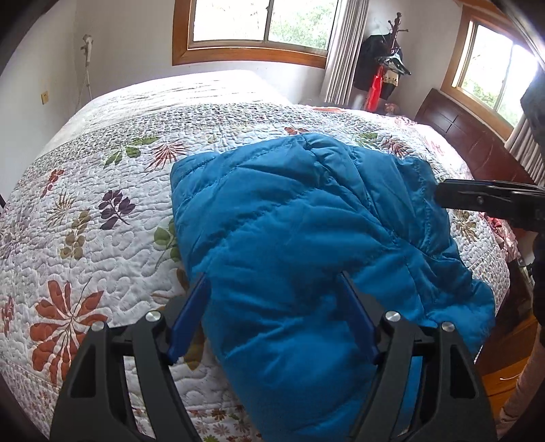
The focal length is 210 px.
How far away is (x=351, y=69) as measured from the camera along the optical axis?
5.232 ft

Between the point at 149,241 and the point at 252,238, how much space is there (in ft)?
0.538

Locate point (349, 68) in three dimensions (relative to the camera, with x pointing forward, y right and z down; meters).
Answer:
(1.586, 0.774, -1.579)

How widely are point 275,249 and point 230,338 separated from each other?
6.4 cm

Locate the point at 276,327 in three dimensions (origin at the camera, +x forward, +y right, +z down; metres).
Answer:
(0.113, 0.002, 0.061)

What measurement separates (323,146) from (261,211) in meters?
0.088

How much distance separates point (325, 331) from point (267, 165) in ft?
0.430

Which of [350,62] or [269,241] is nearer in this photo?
[269,241]

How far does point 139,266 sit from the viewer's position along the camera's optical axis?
20.2 cm

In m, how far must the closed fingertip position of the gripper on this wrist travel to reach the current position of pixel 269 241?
0.023

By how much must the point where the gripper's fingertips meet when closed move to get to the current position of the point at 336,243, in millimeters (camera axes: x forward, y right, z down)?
(1, 41, -22)

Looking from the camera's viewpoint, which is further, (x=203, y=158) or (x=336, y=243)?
(x=203, y=158)

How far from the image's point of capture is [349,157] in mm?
171

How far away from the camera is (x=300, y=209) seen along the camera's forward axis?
0.143m

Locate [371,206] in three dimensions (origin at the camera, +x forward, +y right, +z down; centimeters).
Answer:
(14.9, 7.6, -1.3)

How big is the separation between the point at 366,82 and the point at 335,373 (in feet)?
8.316

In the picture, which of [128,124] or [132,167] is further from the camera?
[128,124]

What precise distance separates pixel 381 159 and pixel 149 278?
0.873 ft

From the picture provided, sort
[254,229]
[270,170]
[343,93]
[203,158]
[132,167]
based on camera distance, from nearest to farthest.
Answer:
[254,229], [270,170], [203,158], [132,167], [343,93]

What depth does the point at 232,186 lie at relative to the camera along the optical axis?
6.50 inches

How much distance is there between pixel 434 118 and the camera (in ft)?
5.373

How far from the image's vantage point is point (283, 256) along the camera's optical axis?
130 millimetres

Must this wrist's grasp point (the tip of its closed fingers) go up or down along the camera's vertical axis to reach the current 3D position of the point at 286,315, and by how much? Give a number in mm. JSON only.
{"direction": "down", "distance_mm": 20}

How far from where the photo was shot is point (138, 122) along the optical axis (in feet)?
1.420

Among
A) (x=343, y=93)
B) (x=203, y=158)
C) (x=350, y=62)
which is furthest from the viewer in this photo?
(x=343, y=93)

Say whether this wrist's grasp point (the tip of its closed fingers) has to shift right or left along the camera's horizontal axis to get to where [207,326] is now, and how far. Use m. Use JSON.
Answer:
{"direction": "left", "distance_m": 0.045}

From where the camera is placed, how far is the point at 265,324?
0.374 feet
